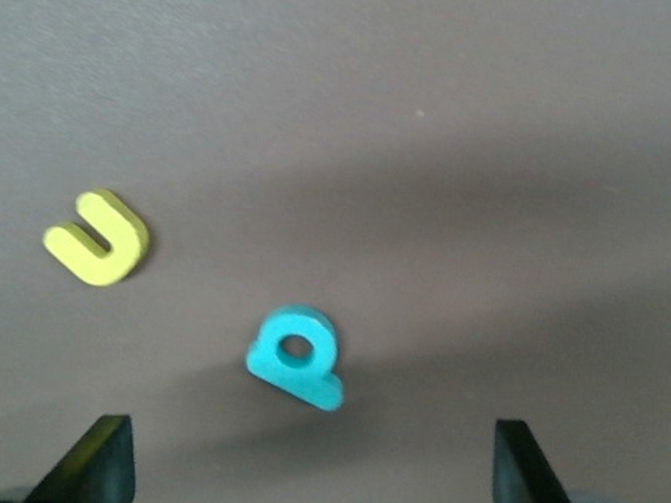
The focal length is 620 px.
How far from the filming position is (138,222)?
18.6 centimetres

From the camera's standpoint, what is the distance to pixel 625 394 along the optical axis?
0.201 metres

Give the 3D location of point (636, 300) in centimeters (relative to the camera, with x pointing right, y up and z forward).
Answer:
(9.6, -1.6, 19.4)

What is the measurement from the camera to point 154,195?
18.7 cm

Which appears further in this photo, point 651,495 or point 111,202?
point 651,495

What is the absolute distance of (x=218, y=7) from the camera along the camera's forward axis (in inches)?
6.86

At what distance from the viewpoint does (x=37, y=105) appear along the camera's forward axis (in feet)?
0.593

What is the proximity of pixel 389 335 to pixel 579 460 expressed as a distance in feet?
0.257

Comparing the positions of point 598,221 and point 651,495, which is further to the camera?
point 651,495

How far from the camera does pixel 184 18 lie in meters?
0.175

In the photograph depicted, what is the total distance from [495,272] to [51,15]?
153mm

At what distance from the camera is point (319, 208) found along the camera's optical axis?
0.187m

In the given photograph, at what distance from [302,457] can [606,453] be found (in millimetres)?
101

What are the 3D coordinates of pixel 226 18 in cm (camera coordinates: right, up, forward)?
(-3.2, 6.8, 17.5)

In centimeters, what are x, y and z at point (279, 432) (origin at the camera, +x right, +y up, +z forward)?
(-1.8, -5.8, 20.4)

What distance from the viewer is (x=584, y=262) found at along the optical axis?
0.626 feet

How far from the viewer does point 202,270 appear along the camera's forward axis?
19.2 cm

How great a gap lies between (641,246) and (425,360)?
77 mm

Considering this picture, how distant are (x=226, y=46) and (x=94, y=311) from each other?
0.091 metres

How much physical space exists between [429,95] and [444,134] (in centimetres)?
1.2

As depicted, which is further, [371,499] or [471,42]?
[371,499]
